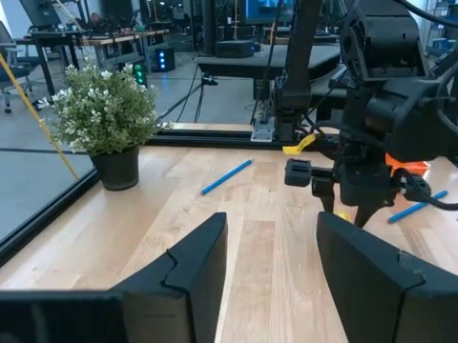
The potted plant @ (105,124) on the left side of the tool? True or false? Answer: true
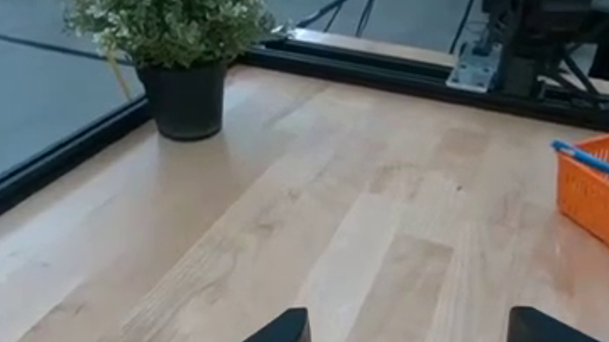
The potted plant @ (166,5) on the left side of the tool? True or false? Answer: true
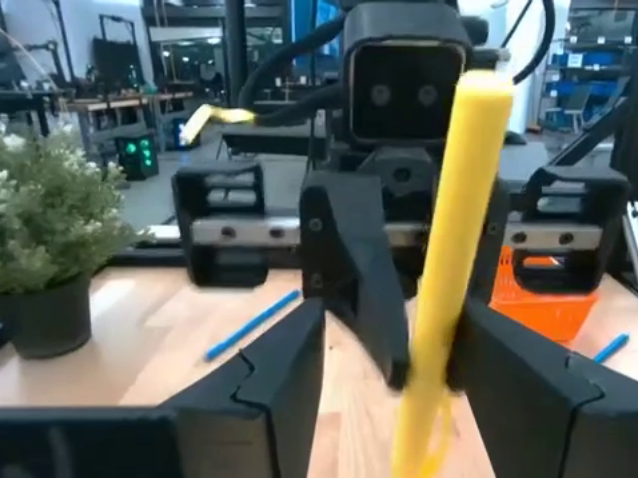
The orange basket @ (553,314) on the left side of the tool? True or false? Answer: false
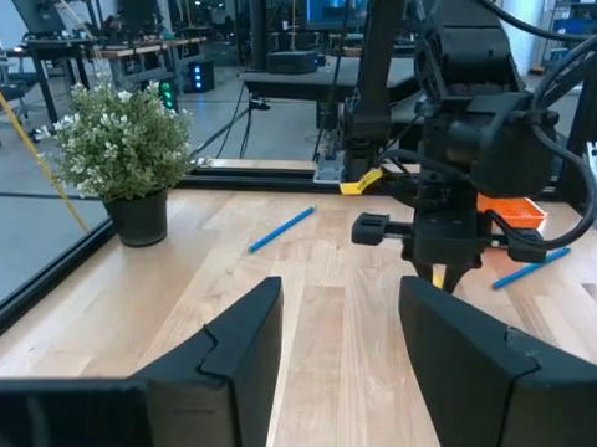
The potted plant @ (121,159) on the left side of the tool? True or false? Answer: true
